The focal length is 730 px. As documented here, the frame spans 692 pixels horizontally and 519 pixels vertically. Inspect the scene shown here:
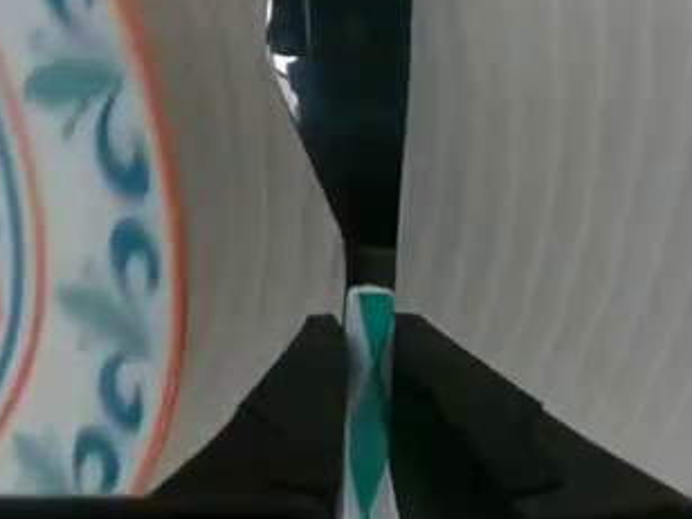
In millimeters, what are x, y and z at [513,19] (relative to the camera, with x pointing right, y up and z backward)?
(22, 32, -98)

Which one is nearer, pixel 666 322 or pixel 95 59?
pixel 95 59

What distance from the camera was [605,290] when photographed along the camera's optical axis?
113mm

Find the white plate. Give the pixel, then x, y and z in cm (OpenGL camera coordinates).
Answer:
[625,106], at (3.8, 2.1, -10.1)

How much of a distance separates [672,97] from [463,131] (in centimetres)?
2.8

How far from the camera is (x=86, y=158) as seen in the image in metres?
0.102

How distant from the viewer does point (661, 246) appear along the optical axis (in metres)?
0.109

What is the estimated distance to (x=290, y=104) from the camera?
9.9 centimetres

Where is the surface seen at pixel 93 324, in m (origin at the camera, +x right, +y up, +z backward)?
(-0.040, -0.010, -0.113)

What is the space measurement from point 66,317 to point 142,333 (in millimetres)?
15

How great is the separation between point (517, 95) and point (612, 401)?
0.052 m

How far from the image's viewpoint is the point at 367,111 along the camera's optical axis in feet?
0.321

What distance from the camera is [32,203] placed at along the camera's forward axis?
10.9 cm

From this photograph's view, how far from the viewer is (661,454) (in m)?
0.124

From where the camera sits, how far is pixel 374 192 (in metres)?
0.101
